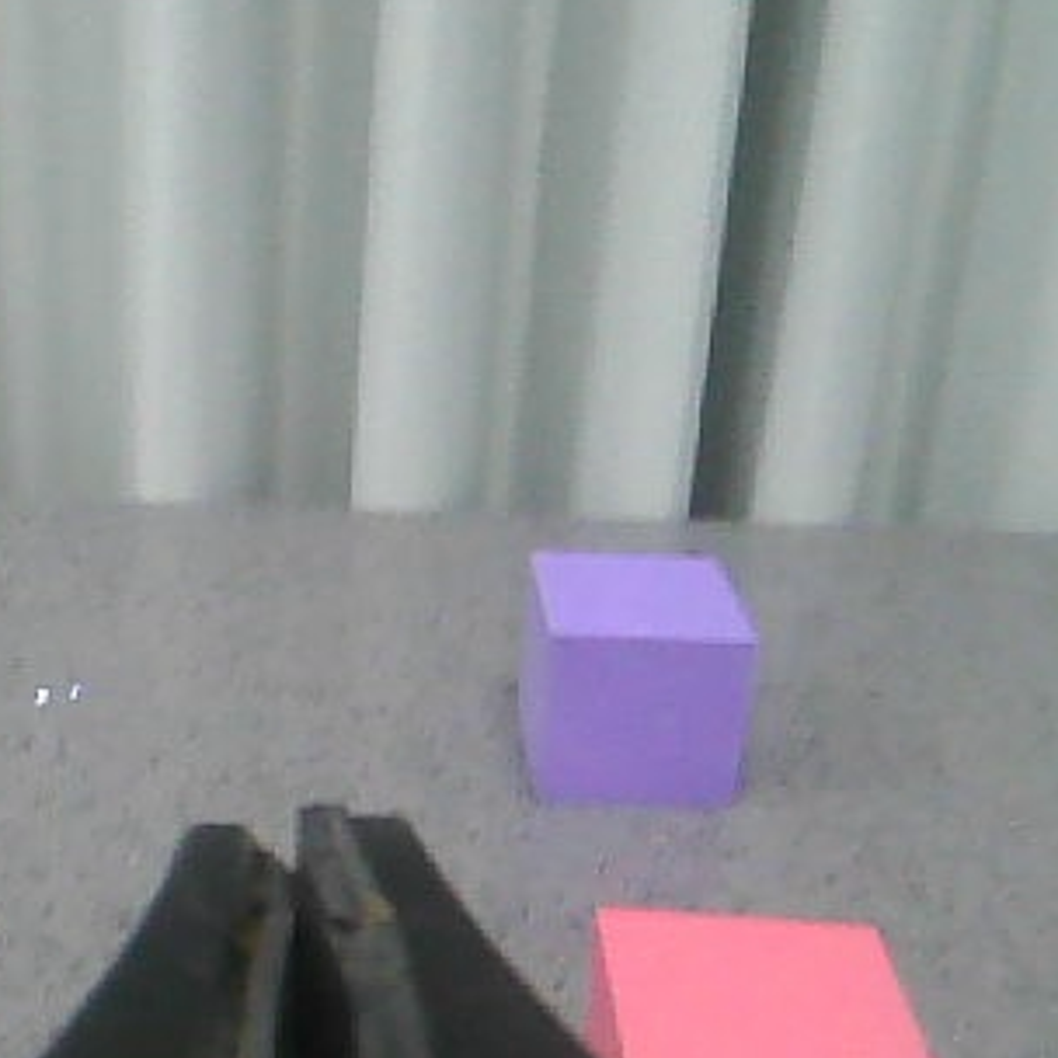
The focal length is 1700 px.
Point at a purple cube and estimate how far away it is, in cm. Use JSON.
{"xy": [638, 673], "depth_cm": 50.7}
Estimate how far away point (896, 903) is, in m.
0.482
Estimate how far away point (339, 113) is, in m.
0.696
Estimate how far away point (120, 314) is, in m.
0.721
